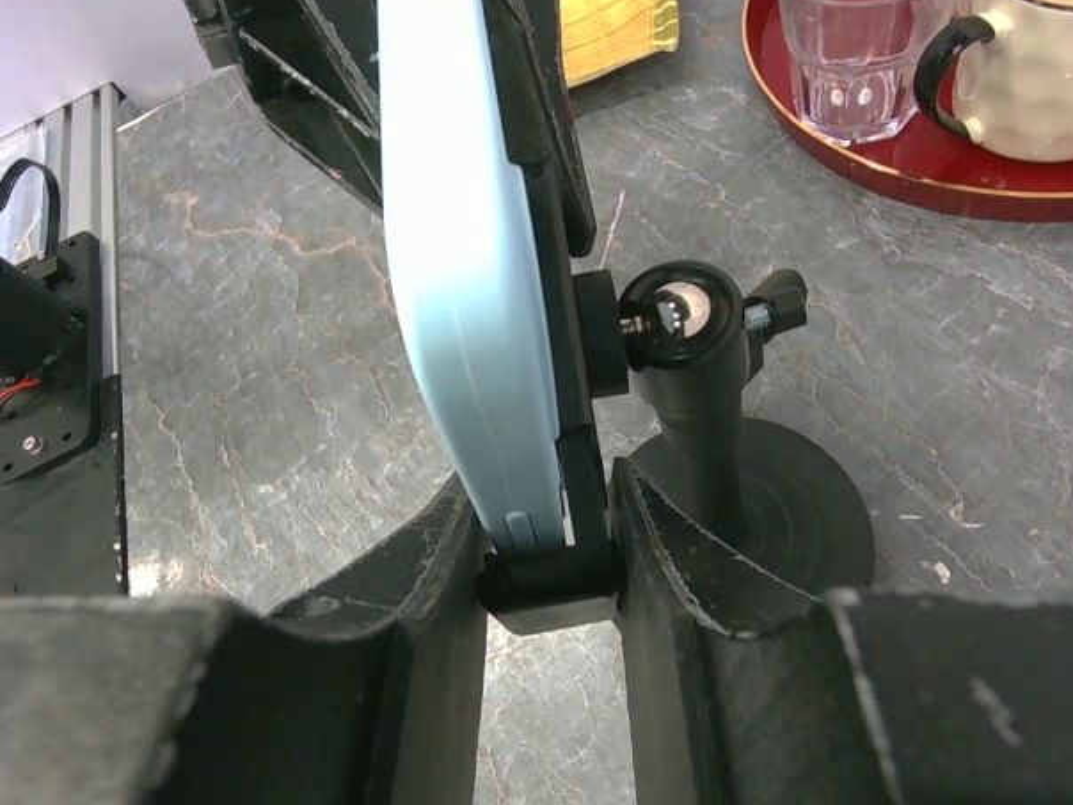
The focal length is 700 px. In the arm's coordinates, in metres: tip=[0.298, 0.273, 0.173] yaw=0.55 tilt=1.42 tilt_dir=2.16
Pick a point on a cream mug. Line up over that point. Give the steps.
Cream mug: at (1066, 59)
Where the gripper would land: (556, 476)
Gap right in the picture: about 0.196 m
Gap up in the picture: about 0.199 m
Picture right, in the arm's axes = (cos(yaw), sin(yaw)) = (cos(0.55), sin(0.55)) = (0.853, 0.523)
Picture up, in the arm's axes = (-sin(yaw), cos(yaw)) = (-0.523, 0.853)
Move = gap right * picture right + gap up * picture up = 0.196 * (0.853, 0.523) + 0.199 * (-0.523, 0.853) = (0.063, 0.272) m
Goal = tip + move = (0.298, 0.273) + (0.063, 0.272) = (0.361, 0.545) m
Length of the move = sqrt(0.063^2 + 0.272^2) = 0.279 m
Lined up before the move (within 0.02 m)? 0.279 >= 0.02, so no
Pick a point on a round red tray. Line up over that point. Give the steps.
Round red tray: at (906, 175)
Where the gripper would land: (556, 476)
Gap right in the picture: about 0.139 m
Gap up in the picture: about 0.192 m
Picture right, in the arm's axes = (cos(yaw), sin(yaw)) = (cos(0.55), sin(0.55)) = (0.853, 0.523)
Picture up, in the arm's axes = (-sin(yaw), cos(yaw)) = (-0.523, 0.853)
Move = gap right * picture right + gap up * picture up = 0.139 * (0.853, 0.523) + 0.192 * (-0.523, 0.853) = (0.018, 0.236) m
Goal = tip + move = (0.298, 0.273) + (0.018, 0.236) = (0.316, 0.509) m
Length of the move = sqrt(0.018^2 + 0.236^2) = 0.237 m
Lined up before the move (within 0.02 m)? 0.237 >= 0.02, so no
